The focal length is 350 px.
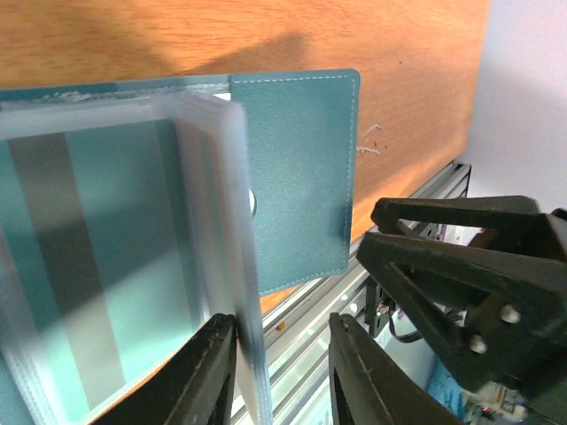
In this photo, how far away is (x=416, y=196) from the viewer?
1.296 ft

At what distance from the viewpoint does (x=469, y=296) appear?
0.586 ft

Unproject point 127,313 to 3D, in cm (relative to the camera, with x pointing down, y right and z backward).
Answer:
(3.3, -4.9, -11.1)

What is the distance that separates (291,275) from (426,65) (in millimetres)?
261

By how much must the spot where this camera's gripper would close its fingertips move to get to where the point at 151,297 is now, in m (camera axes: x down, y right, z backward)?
(-0.004, -0.044, -0.021)

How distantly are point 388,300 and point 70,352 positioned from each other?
30.0cm

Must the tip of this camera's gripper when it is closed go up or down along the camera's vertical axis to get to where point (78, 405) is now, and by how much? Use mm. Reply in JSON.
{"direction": "down", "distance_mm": 26}

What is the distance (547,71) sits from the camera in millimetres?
483

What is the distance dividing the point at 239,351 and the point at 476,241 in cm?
14.9

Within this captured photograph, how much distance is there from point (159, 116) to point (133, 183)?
0.02 meters

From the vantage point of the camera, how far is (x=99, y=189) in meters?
0.10

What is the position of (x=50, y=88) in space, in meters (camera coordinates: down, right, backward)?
(-0.032, -0.062, -0.092)

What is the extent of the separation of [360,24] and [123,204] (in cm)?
18.3

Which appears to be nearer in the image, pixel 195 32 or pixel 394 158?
pixel 195 32

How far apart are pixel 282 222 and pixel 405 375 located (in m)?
0.10

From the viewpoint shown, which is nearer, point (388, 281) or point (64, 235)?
point (64, 235)

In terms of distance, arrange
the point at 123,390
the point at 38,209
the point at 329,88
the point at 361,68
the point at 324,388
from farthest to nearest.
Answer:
the point at 324,388 > the point at 361,68 > the point at 329,88 > the point at 123,390 > the point at 38,209

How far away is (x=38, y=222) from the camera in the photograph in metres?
0.09

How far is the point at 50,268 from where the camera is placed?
90mm

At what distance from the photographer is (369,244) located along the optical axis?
15.7 centimetres

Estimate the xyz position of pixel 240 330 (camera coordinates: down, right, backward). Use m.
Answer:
(0.035, -0.012, -0.101)

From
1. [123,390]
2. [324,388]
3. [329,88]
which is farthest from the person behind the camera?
[324,388]

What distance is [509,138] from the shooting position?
540 mm

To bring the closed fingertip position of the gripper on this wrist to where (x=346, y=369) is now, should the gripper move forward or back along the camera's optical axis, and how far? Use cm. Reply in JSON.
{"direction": "back", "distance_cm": 1.8}

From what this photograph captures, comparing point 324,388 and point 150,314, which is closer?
point 150,314

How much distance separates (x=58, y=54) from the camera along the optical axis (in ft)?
0.30

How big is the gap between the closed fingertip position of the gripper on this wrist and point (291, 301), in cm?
15.0
